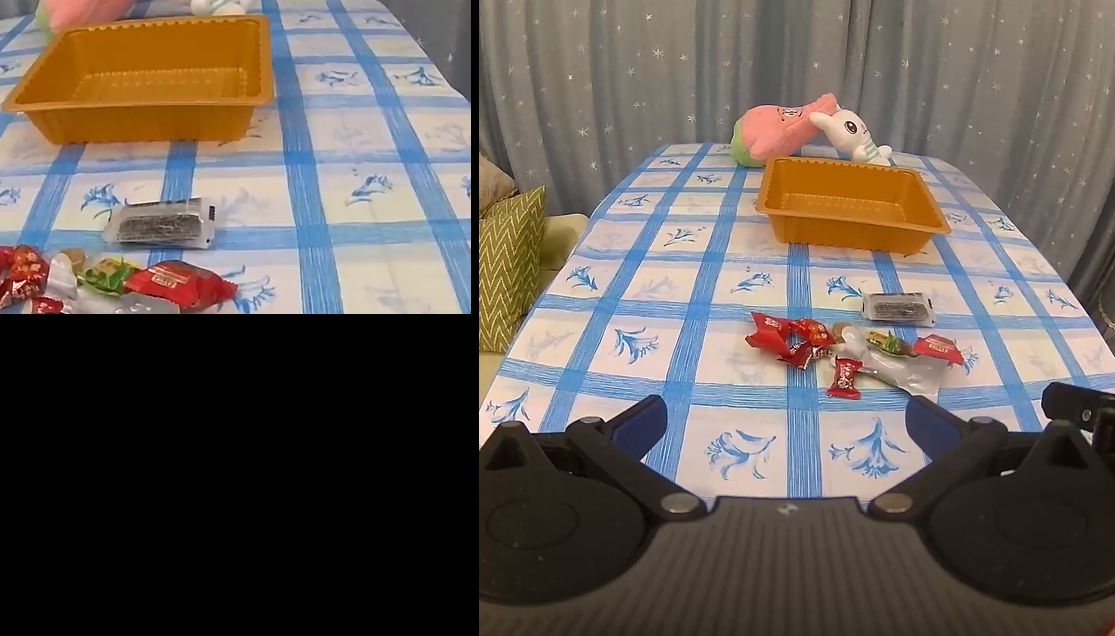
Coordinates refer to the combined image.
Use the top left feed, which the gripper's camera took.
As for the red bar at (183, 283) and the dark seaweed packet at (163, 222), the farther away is the dark seaweed packet.
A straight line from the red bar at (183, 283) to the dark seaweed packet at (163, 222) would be 87 mm long.
